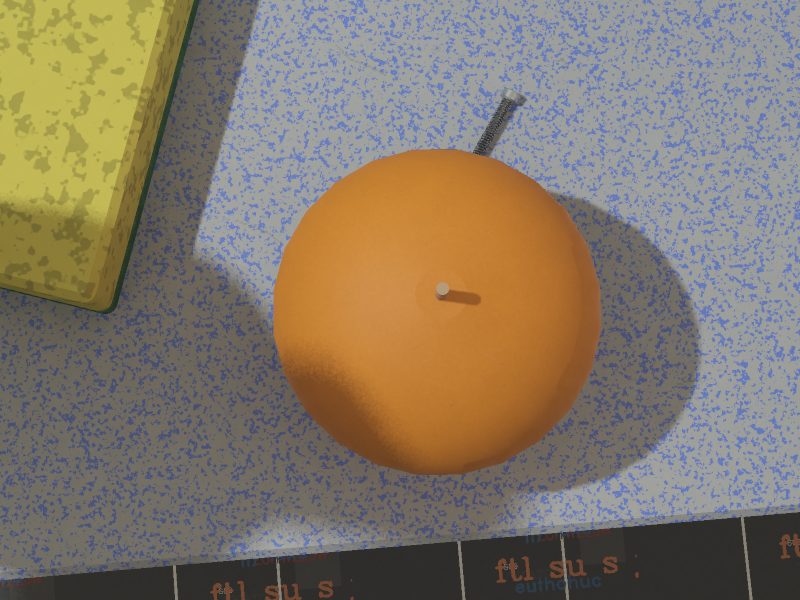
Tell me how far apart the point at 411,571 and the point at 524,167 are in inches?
33.30

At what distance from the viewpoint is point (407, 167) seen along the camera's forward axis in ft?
1.04

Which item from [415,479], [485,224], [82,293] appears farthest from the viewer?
[415,479]

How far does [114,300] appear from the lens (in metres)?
0.36

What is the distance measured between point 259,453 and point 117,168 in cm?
7.9

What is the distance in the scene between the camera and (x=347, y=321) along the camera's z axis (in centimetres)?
30.5

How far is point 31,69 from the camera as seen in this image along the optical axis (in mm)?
347

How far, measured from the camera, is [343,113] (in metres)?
0.38

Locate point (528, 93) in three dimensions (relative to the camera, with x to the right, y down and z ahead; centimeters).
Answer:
(3.3, -5.3, 37.6)

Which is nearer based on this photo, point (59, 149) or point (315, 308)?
point (315, 308)

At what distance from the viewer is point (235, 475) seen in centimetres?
36.5

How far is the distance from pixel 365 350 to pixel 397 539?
7.8 cm

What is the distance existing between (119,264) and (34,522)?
2.66 inches

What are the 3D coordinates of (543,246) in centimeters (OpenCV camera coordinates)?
(3.0, -1.1, 31.0)

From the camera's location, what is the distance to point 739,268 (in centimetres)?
37.1

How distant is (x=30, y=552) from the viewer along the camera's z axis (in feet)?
1.19

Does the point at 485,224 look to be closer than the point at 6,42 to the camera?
Yes
